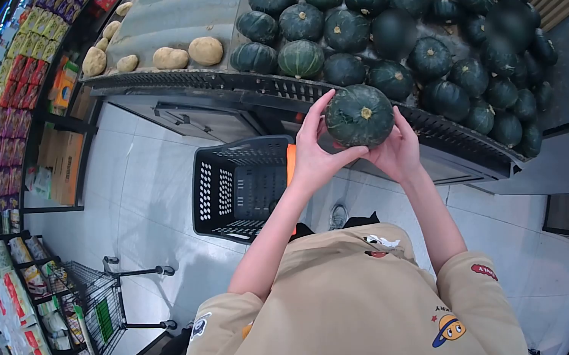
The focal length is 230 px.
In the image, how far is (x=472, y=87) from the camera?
0.332 meters

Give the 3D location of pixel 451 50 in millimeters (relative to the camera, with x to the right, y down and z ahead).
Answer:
(384, -319, 390)

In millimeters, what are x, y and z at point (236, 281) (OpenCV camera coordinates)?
(-80, 163, 340)

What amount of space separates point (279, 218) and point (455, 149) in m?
0.537

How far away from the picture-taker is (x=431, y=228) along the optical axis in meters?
0.313

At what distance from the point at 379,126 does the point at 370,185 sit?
1211 mm

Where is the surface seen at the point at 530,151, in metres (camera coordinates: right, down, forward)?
(0.596, -0.082, 0.324)

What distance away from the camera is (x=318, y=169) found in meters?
0.303

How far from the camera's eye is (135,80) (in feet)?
1.998

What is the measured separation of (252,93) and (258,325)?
0.522 meters

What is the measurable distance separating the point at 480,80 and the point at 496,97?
2.68 inches

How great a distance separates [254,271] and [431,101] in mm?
465

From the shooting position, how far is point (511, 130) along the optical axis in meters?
0.331

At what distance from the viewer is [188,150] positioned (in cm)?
162.5

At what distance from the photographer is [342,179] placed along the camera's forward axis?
4.547 ft

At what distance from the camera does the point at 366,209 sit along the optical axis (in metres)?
1.374

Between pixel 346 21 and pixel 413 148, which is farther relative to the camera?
pixel 346 21

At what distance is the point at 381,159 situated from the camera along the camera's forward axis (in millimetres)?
335

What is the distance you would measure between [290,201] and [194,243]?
4.716 feet

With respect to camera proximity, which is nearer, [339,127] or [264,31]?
[339,127]

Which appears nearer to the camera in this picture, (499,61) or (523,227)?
(499,61)
